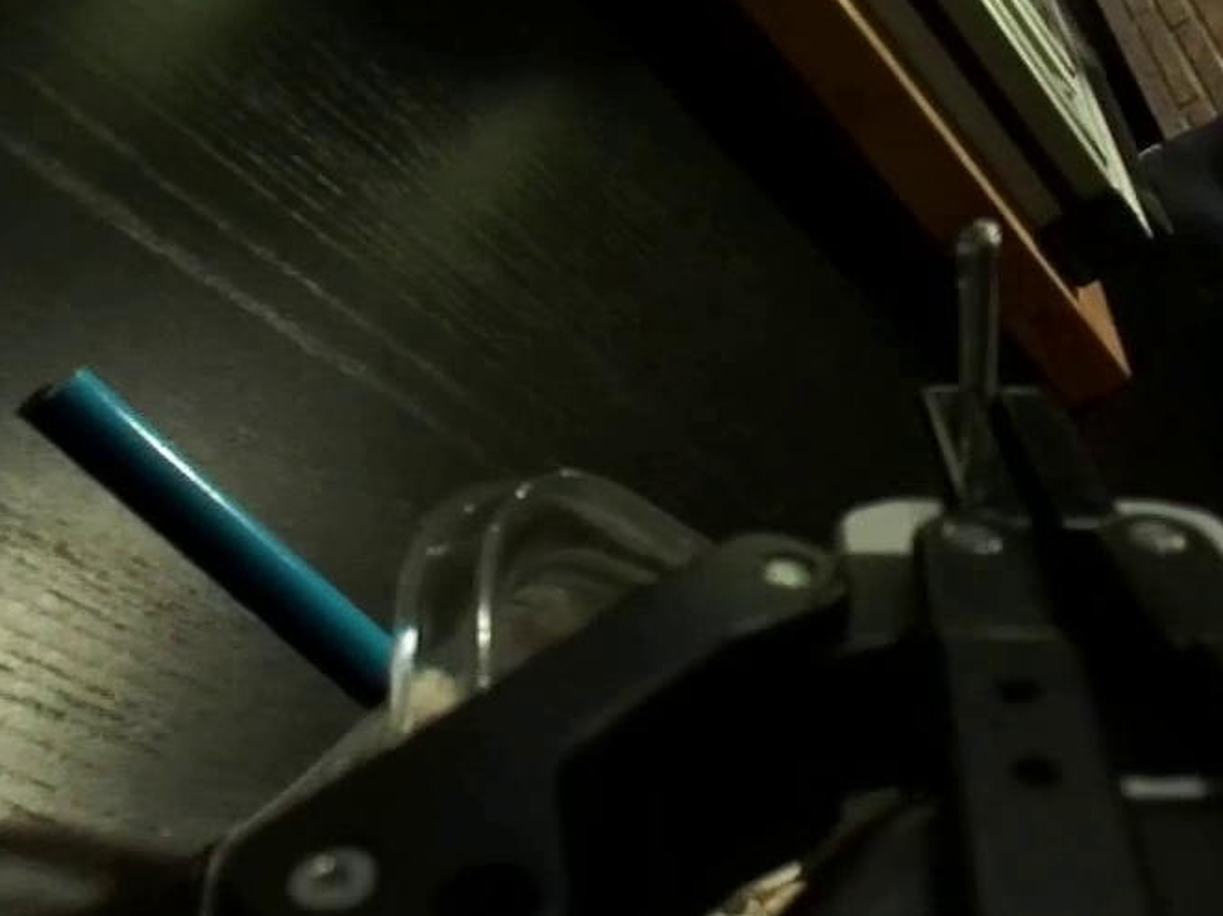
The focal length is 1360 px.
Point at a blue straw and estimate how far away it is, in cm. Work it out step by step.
Pixel: (76, 409)
Edges: (48, 387), (388, 682)
Apparent span = √((388 - 48)² + (682 - 387)²) = 450 px
True span ≈ 6.9 cm
Distance = focal length · true span / apparent span = 1360 · 6.9 / 450 = 20.9 cm
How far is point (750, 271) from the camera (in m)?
0.44
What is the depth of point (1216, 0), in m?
3.12
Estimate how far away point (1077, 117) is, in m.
0.57
